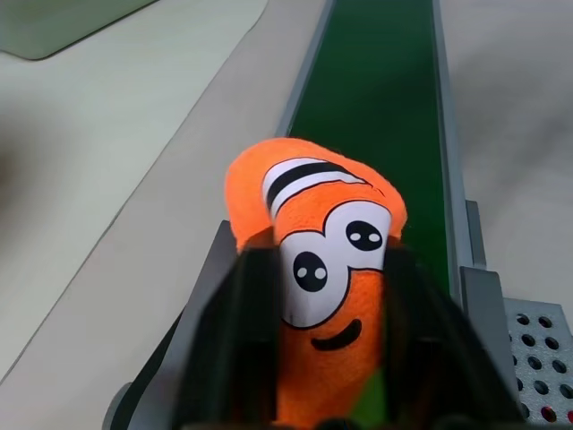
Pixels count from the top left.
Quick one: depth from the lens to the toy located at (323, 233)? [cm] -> Looks like 8.0 cm.
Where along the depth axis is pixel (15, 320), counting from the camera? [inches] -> It's 7.5 in away.
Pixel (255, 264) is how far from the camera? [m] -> The depth is 0.077 m.
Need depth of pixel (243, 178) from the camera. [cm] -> About 11.3 cm.
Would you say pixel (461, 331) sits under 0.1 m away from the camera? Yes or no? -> yes
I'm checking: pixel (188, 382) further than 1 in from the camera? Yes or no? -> yes
